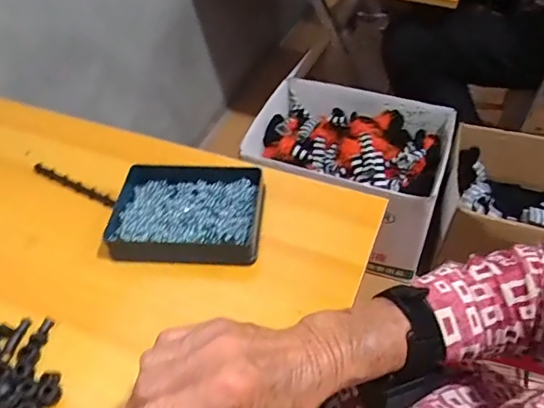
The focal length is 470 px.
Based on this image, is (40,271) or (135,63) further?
(135,63)

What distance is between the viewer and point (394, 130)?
0.987 metres

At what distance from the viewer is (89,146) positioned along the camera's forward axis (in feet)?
1.953

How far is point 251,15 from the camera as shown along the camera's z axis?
1503mm

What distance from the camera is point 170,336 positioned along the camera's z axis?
0.315 meters

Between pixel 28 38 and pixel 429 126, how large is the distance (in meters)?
0.783

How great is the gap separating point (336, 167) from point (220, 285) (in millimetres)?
531

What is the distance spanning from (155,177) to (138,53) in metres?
0.627

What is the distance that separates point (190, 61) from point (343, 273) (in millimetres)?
870

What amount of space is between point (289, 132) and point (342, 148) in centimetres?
13.4

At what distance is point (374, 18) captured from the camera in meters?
1.280

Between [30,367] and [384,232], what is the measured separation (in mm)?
669

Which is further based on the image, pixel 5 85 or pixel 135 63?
pixel 135 63

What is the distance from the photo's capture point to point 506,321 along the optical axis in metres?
0.341

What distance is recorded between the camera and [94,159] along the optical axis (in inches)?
22.41

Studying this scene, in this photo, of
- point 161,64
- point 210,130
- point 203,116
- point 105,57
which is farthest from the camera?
point 210,130

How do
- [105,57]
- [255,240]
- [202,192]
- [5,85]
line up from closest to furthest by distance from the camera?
[255,240]
[202,192]
[5,85]
[105,57]

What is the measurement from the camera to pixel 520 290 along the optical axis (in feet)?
1.118

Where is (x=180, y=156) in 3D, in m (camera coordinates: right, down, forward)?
(-0.112, -0.059, 0.587)

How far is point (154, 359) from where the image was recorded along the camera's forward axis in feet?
0.958

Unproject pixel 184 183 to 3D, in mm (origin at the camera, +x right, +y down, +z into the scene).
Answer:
(-97, -23, 529)

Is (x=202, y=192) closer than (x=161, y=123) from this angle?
Yes

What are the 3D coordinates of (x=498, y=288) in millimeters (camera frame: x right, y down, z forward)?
(169, 63, 344)
